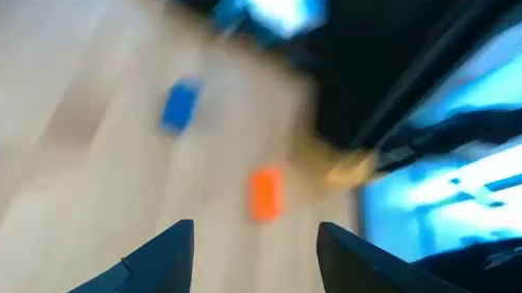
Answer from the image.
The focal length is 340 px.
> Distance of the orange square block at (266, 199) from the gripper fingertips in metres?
It measures 0.348m.
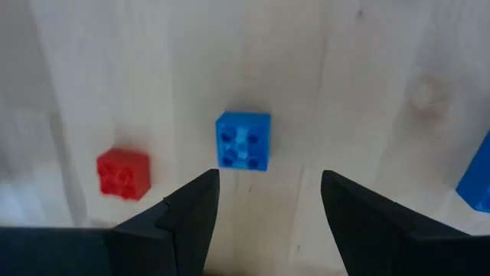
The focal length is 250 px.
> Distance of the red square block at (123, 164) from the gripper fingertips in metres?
It measures 0.123m.
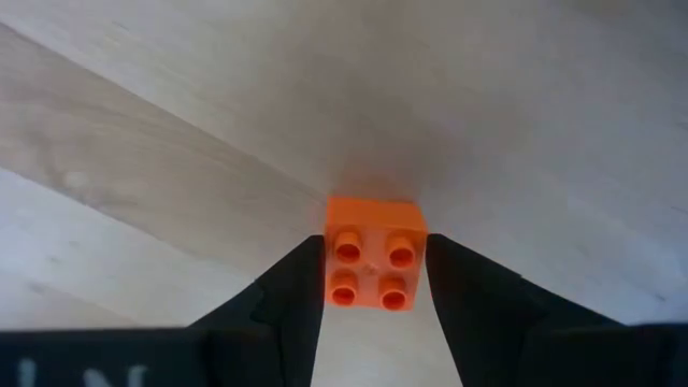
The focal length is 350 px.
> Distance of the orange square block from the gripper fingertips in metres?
It measures 0.007m.
